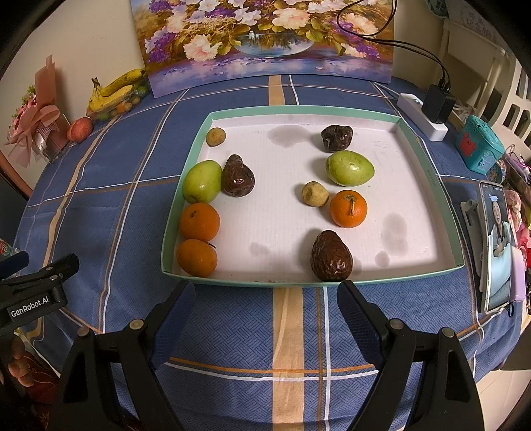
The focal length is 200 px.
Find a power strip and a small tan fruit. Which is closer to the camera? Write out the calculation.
Power strip: at (410, 103), depth ≈ 25.5 cm
Small tan fruit: at (314, 195), depth ≈ 18.3 cm
Compare the depths: 18.3 < 25.5
Closer to the camera: small tan fruit
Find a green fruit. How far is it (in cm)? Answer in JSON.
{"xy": [347, 168], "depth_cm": 18.0}
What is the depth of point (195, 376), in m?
0.135
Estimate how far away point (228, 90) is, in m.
0.335
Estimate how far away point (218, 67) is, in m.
0.342
